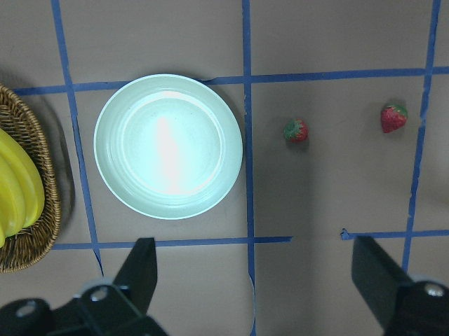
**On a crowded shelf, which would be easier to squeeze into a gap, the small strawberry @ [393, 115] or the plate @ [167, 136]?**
The small strawberry

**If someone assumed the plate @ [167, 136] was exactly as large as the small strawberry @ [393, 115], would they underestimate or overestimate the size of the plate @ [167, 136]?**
Underestimate

